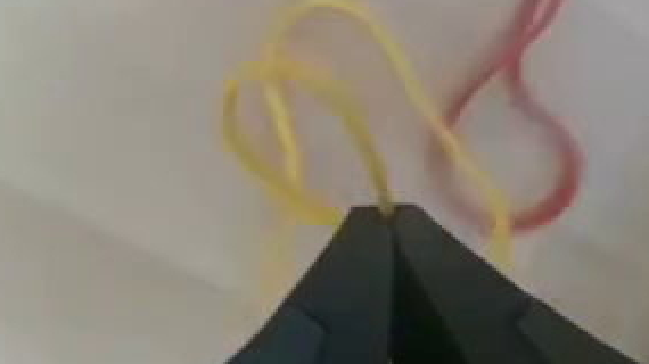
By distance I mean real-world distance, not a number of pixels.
The spot at pixel <181, 89> and the spot at pixel <249, 60> are 1.6 cm apart.
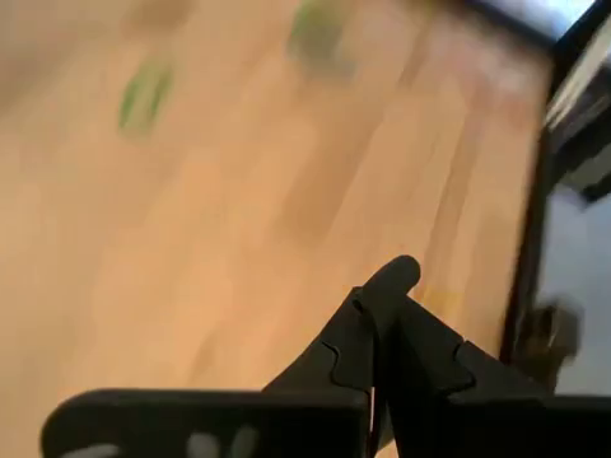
The spot at pixel <22, 191> and the spot at pixel <206, 421> are 36.5 cm apart.
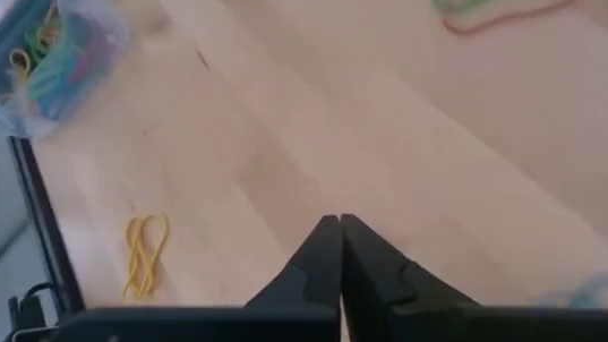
The spot at pixel <92, 167> and the spot at pixel <91, 50> are 12.8 cm apart.
